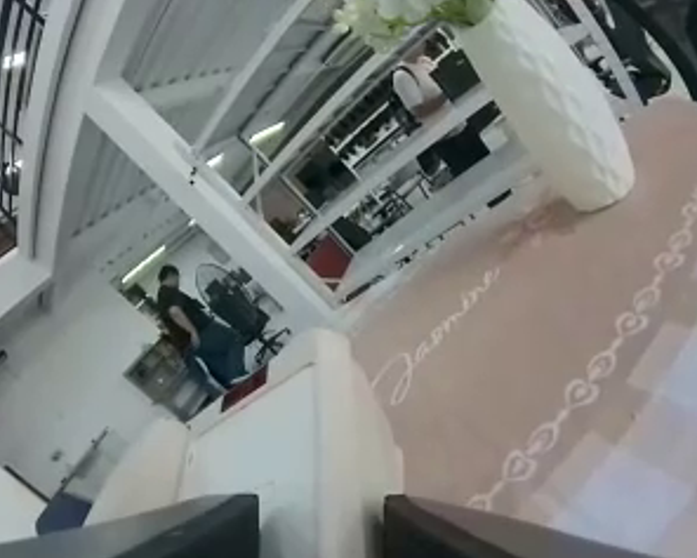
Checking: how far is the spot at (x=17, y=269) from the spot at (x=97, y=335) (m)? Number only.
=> 1.59
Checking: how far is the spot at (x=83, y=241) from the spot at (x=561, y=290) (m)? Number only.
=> 4.95
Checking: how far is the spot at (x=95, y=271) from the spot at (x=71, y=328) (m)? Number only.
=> 0.92
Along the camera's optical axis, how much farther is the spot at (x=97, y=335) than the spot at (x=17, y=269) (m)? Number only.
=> 1.30
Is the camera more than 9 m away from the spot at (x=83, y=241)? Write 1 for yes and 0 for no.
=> 0
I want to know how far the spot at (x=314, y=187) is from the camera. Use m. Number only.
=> 7.01
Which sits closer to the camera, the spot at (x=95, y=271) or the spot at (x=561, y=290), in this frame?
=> spot at (x=561, y=290)
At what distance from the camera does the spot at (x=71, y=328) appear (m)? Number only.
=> 4.01
